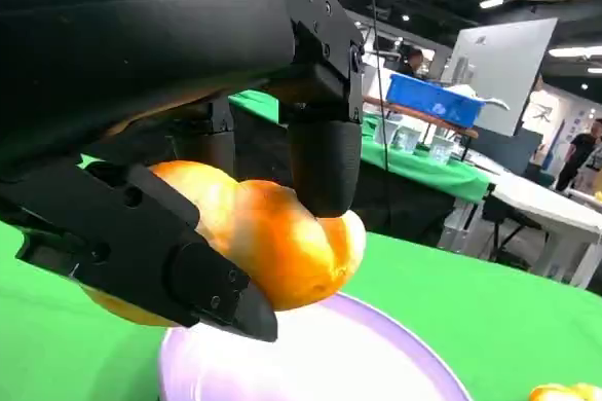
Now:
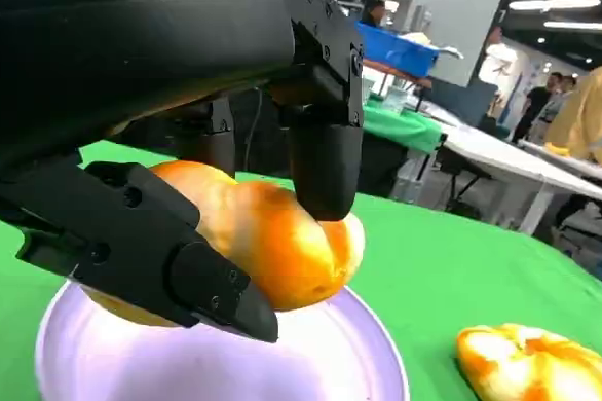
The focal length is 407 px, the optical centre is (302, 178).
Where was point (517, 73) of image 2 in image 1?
[559, 119]
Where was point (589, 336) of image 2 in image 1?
out of view
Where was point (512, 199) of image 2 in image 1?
[564, 251]
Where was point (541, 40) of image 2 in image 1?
[585, 86]
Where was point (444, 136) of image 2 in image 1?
[492, 186]
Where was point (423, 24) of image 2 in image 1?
[466, 75]
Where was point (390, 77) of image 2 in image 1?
[434, 126]
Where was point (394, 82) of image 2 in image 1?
[438, 131]
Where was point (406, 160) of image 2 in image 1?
[453, 210]
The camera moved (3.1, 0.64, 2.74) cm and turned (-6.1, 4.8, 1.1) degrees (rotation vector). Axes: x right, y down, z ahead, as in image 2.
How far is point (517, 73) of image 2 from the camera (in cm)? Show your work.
Match in image 1: (559, 119)
Lens distortion: small
Corrected for the turn = (559, 119) rotated by (6.1, -4.8, -1.1) degrees = (517, 73)
Shift in x = 517 - 517 = 0 px, too small to triangulate
Depth ≈ 518.1 cm
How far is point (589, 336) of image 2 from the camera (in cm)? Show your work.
Match in image 1: out of view, so can't triangulate
Depth ≈ 39.8 cm
